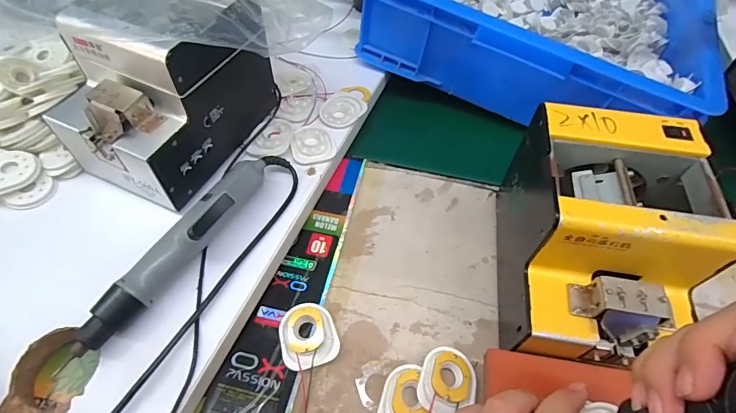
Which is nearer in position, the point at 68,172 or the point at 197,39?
the point at 197,39

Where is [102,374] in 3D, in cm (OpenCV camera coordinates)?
(-20.6, 13.0, 31.4)

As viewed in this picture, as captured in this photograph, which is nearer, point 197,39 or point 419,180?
point 197,39

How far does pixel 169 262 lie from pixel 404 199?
24.4 centimetres

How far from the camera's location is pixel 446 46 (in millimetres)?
486

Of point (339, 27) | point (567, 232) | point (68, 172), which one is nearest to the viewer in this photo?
point (567, 232)

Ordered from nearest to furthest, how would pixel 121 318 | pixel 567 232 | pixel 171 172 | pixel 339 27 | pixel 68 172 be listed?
pixel 567 232, pixel 121 318, pixel 171 172, pixel 68 172, pixel 339 27

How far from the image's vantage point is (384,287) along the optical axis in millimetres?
399

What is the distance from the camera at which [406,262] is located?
41.7 centimetres

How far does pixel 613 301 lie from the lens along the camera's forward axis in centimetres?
28.4

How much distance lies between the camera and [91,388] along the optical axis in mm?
308

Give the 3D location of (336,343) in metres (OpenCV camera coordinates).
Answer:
(-0.028, 0.121, 0.358)

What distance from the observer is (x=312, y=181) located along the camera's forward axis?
43.6cm

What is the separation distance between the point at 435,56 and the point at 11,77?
1.612 feet

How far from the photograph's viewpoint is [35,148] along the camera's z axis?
42.6 cm

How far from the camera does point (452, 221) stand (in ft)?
1.46

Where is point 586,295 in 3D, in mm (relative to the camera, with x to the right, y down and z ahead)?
(165, 68, 306)

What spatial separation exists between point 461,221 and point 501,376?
0.18 meters

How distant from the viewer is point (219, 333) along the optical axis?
0.34 m

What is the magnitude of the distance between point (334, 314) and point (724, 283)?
38.7cm

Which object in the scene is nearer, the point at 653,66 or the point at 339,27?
the point at 653,66

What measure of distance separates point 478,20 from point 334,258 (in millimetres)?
303

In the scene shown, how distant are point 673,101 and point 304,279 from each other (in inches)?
16.32
